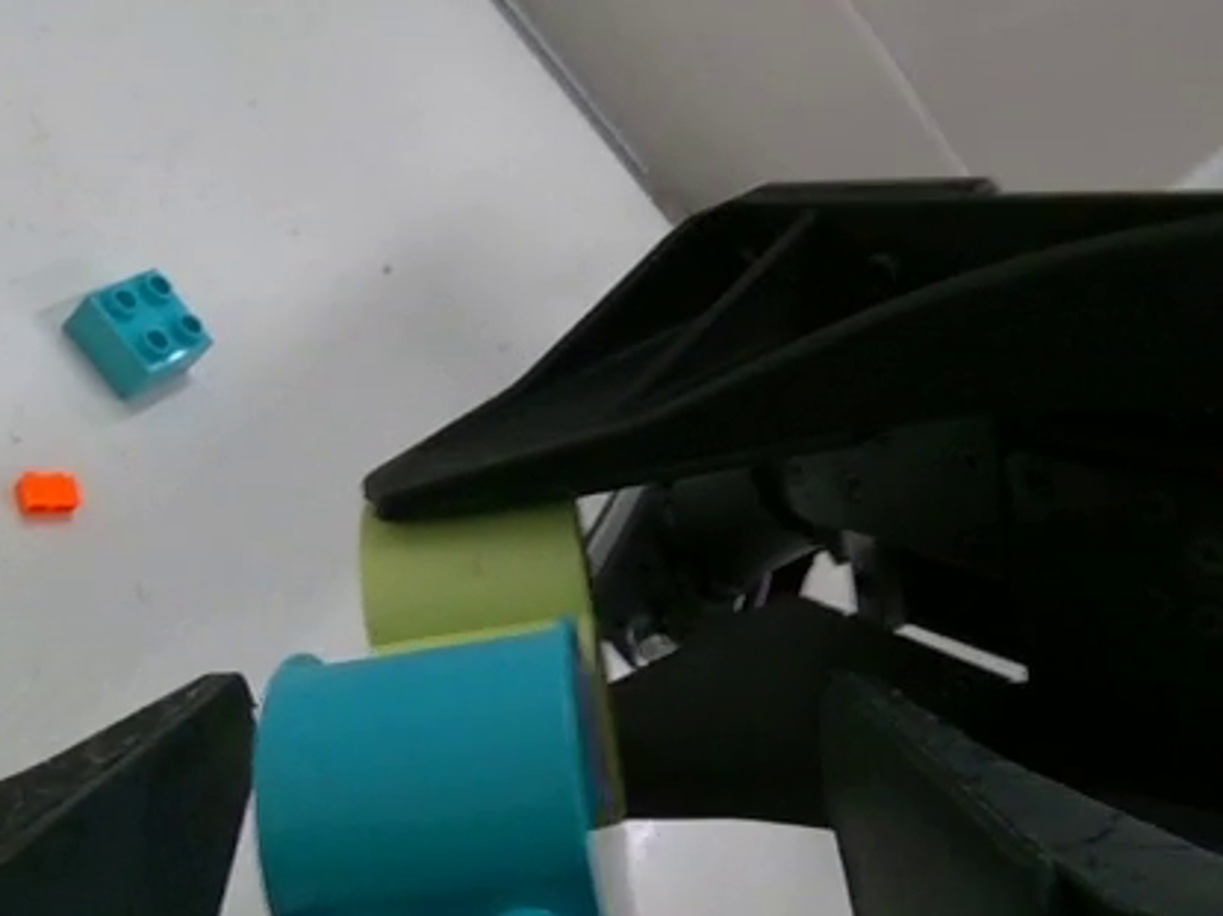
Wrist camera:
- In terms of width, is the small teal brick near [137, 334] smaller than 8 cm? Return JSON.
- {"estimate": true}
- quick depth q: does the small teal brick near [137, 334] need to go farther from the cam or closer to the cam to get to the lime green brick near [467, 578]? Return JSON.
- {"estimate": "closer"}
- Seen from the wrist camera, is moving the teal studded brick near [458, 908] toward the small teal brick near [137, 334] a move to the right or to the left? Return JSON.
- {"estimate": "left"}
- Quick one: in the image, is the teal studded brick near [458, 908] down or up from the small teal brick near [137, 334]? Return JSON.
- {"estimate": "down"}
